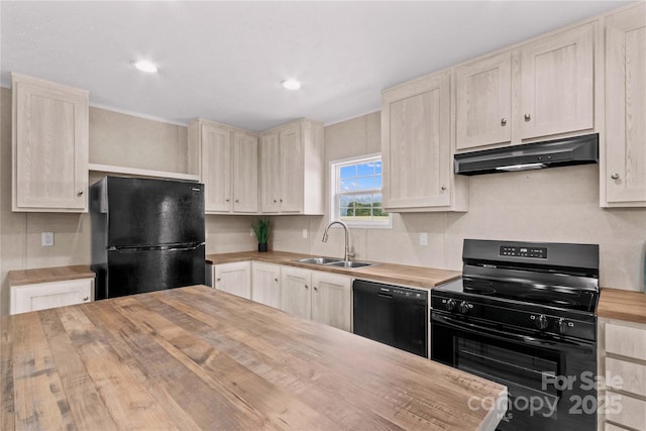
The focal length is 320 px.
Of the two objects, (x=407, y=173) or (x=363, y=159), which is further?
(x=363, y=159)

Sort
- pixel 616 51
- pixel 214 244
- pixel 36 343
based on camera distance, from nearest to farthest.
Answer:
pixel 36 343, pixel 616 51, pixel 214 244

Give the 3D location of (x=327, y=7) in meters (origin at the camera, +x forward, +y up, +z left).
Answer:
(1.73, 1.12, -0.02)

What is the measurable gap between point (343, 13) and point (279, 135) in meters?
2.20

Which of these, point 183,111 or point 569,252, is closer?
point 569,252

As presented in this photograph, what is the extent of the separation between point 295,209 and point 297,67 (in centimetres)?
165

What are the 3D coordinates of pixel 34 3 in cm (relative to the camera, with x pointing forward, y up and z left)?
(169, 111, 152)

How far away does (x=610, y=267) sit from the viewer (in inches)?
77.5

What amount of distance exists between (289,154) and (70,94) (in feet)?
6.74

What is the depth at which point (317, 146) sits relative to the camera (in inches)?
147

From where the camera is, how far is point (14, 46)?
2117 mm

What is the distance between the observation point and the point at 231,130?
3.88 m

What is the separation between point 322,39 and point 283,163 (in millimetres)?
1909

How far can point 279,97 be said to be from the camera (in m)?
3.01

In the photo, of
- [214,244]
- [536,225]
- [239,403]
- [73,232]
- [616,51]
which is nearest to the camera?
[239,403]

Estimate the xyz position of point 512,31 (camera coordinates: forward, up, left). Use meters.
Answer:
(1.96, 1.12, -1.15)

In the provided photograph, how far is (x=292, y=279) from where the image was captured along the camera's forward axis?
10.5 feet

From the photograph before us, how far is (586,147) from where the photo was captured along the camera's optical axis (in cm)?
182

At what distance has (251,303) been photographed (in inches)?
59.6

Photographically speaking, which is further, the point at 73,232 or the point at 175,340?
the point at 73,232

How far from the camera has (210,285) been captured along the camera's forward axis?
3428 mm

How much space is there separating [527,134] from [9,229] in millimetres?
4056

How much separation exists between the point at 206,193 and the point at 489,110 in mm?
2853
